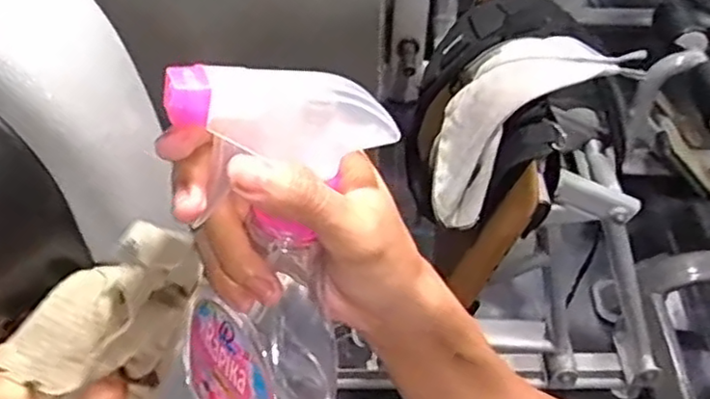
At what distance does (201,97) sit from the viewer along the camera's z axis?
0.218 m

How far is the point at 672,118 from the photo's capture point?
2051mm

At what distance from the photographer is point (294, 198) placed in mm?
228

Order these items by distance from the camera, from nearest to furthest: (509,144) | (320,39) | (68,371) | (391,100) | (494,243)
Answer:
(68,371)
(509,144)
(494,243)
(320,39)
(391,100)

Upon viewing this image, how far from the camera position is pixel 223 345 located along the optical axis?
291 mm

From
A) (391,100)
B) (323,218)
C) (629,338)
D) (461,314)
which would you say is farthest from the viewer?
(391,100)

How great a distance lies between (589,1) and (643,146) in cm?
84.2

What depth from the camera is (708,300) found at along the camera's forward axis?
1802 mm

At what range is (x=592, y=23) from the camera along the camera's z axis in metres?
2.681

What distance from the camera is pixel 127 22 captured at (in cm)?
174.5

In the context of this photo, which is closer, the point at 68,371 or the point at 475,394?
the point at 68,371

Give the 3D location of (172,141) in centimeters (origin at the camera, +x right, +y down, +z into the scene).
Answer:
(-6.2, -2.0, 22.8)

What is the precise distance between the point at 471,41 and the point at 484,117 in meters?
0.156

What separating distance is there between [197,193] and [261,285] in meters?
0.046

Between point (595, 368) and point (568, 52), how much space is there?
935 mm

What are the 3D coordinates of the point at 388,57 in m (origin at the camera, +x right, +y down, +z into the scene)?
(0.106, -0.453, 2.142)

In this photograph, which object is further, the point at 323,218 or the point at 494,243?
the point at 494,243

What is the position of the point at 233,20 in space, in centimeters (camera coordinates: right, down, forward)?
(-33.4, -49.4, 185.0)

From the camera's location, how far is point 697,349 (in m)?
1.710

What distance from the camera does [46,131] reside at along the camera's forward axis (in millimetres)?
253

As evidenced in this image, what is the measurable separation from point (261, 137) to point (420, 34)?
6.557ft

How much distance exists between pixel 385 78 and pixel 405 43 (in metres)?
0.127

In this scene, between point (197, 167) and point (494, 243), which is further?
point (494, 243)
